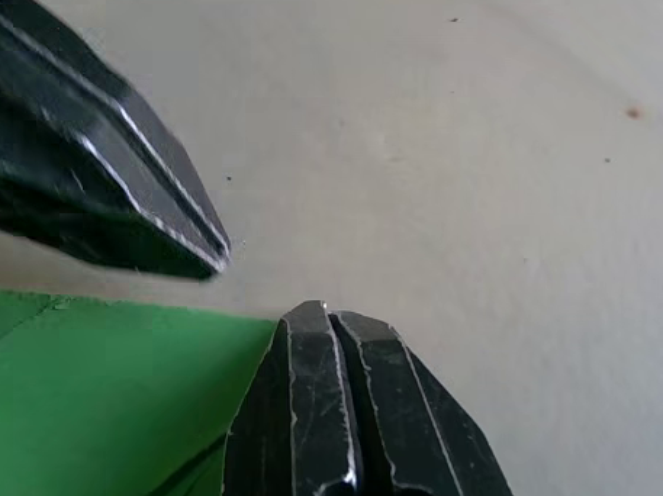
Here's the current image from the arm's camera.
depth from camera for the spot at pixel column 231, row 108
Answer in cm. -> Around 13.6 centimeters
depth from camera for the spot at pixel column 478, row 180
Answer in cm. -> Around 13.3 centimeters
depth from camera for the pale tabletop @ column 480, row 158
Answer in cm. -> Around 13.7 centimeters
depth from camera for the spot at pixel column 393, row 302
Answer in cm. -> Around 11.2 centimeters
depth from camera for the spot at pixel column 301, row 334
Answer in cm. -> Around 8.2 centimeters
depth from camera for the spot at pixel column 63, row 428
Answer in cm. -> Around 8.3 centimeters
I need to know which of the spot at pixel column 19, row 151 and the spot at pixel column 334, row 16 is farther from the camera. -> The spot at pixel column 334, row 16
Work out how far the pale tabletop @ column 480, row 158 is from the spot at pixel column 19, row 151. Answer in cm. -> Around 10.1 centimeters
